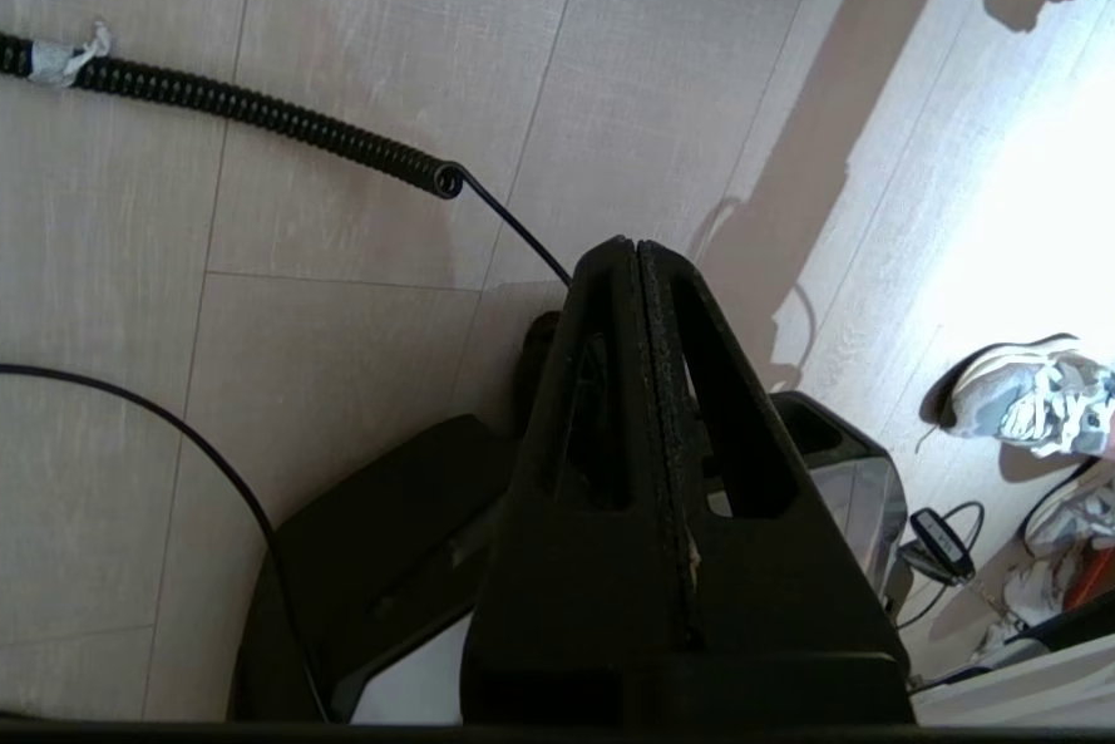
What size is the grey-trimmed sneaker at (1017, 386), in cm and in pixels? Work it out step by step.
Real size ≈ 19.4 cm
Opposite edges: (962, 373), (1113, 411)
Size in pixels = sqrt((1113 - 962)^2 + (411 - 373)^2) = 156 px
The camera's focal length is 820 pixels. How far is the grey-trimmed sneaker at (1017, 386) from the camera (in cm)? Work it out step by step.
Depth = focal length * real size / size in pixels = 820 * 19.4 / 156 = 102.0 cm
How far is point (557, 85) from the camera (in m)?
0.592
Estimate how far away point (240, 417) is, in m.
0.610
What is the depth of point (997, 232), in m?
0.919
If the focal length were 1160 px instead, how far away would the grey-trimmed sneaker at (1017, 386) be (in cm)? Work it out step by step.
Depth = focal length * real size / size in pixels = 1160 * 19.4 / 156 = 144.3 cm
